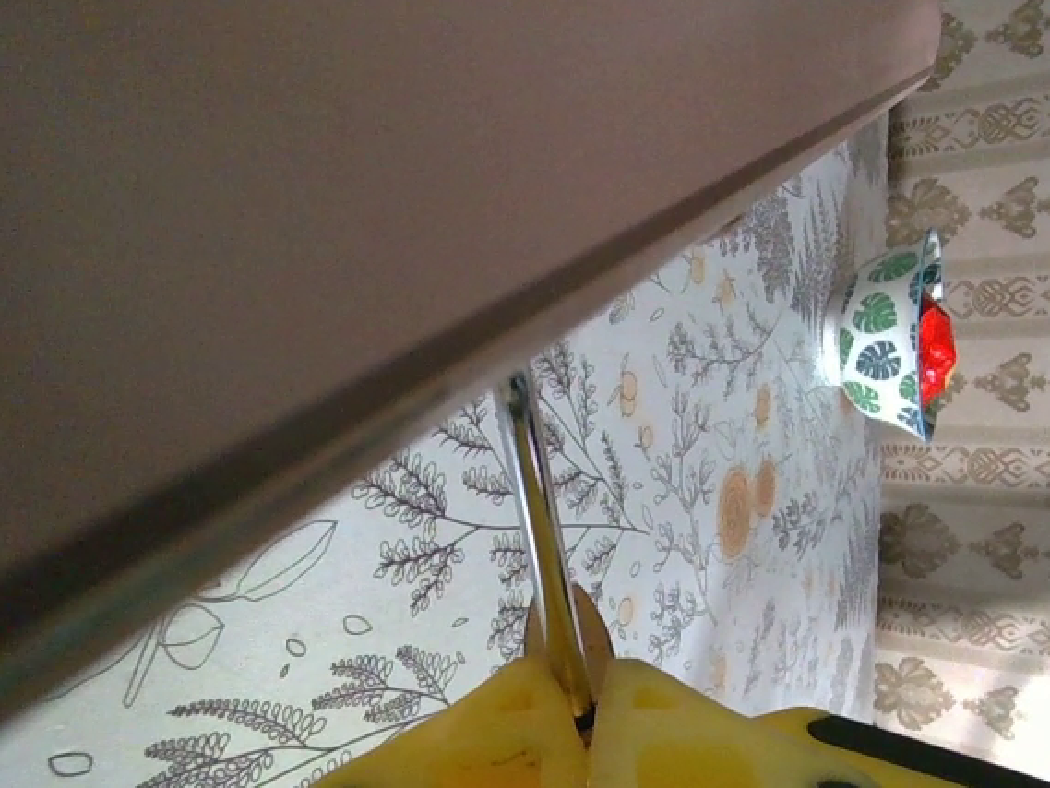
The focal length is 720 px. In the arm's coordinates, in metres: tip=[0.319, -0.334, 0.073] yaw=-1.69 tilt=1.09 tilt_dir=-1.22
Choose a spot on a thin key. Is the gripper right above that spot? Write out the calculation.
Thin key: at (545, 526)
Going straight down, the gripper lands at: (303, 632)
Gap right in the picture: about -0.012 m (measured in the arm's xy plane; from this camera angle, the point appears right of the landing spot)
Gap up in the picture: about 0.025 m
Picture right, in the arm's axes = (cos(yaw), sin(yaw)) = (cos(-1.69), sin(-1.69)) = (-0.119, -0.993)
Picture up, in the arm's axes = (-sin(yaw), cos(yaw)) = (0.993, -0.119)
Move = gap right * picture right + gap up * picture up = -0.012 * (-0.119, -0.993) + 0.025 * (0.993, -0.119) = (0.026, 0.009) m
Goal = tip + move = (0.319, -0.334) + (0.026, 0.009) = (0.345, -0.325) m
Length of the move = sqrt(0.026^2 + 0.009^2) = 0.028 m
Lined up (within 0.02 m)? 0.028 >= 0.02, so no
